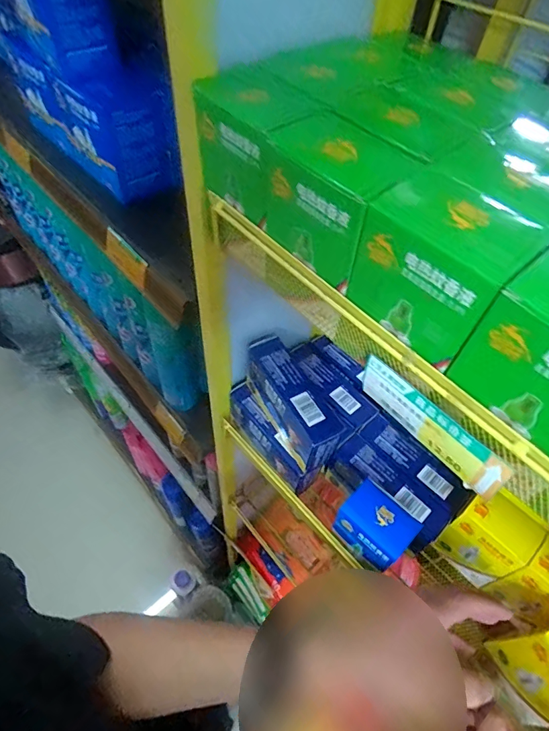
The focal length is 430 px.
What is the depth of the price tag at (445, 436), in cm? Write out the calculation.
Edges: (364, 369), (501, 488)
Real span ~ 9.6 cm
Span in the image = sqrt((501 - 364)**2 + (488 - 369)**2) = 181 px
Depth = focal length * real span / span in the image = 430 * 9.6 / 181 = 22.8 cm
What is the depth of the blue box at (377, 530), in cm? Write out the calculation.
Edges: (344, 501), (403, 553)
Real span ~ 7.8 cm
Span in the image = sqrt((403 - 344)**2 + (553 - 501)**2) = 79 px
Depth = focal length * real span / span in the image = 430 * 7.8 / 79 = 42.5 cm
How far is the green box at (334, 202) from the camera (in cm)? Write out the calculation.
Edges: (358, 128), (286, 250)
Real span ~ 7.7 cm
Span in the image = sqrt((358 - 286)**2 + (250 - 128)**2) = 142 px
Depth = focal length * real span / span in the image = 430 * 7.7 / 142 = 23.3 cm
